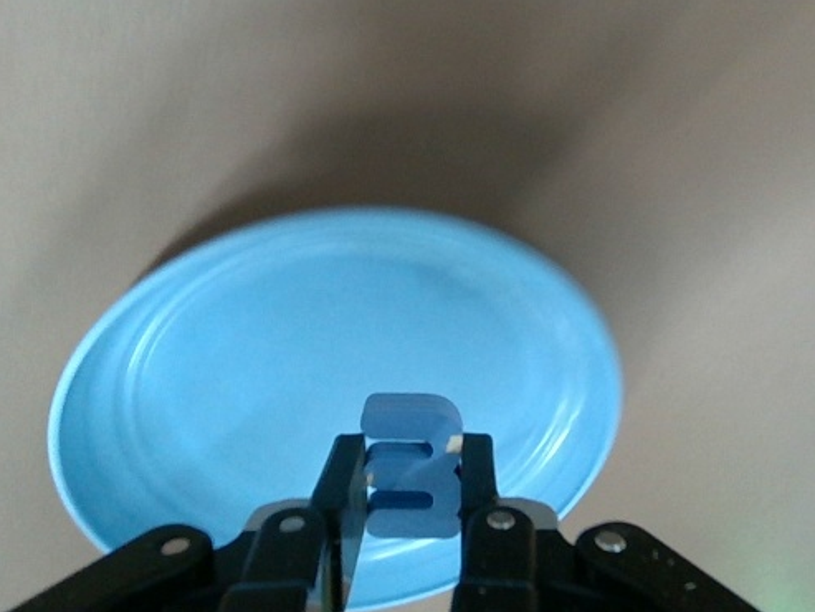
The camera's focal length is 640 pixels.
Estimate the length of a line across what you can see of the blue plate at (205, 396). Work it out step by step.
Real size ≈ 17.7 cm
Edge pixels: (56, 396), (612, 347)
Apparent size = √((612 - 56)² + (396 - 347)²) = 558 px
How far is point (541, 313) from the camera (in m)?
0.223
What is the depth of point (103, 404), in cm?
21.2
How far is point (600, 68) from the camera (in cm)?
20.4
